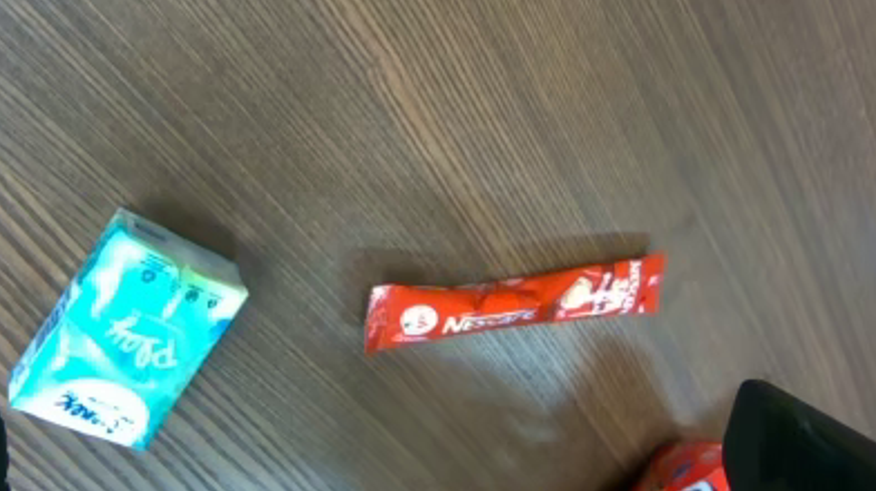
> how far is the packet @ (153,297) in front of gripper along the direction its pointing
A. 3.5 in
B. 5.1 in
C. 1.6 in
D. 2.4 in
B
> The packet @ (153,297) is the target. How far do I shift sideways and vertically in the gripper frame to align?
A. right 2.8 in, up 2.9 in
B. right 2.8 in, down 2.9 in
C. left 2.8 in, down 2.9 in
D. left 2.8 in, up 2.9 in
C
